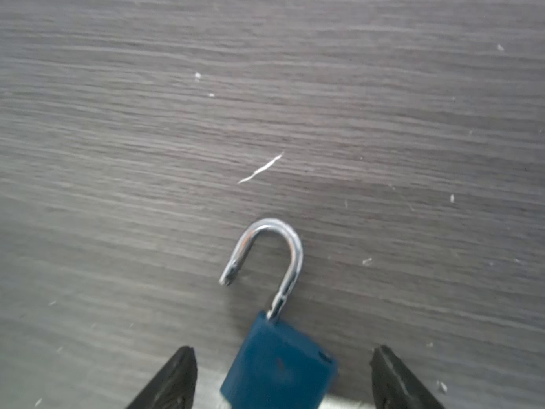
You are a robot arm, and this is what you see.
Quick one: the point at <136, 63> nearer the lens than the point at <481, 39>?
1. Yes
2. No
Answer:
2. No
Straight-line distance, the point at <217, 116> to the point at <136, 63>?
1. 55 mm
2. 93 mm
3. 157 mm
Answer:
1. 55 mm
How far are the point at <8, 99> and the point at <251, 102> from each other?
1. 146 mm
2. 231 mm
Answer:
1. 146 mm
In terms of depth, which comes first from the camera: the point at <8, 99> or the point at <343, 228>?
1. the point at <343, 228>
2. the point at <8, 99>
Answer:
1. the point at <343, 228>
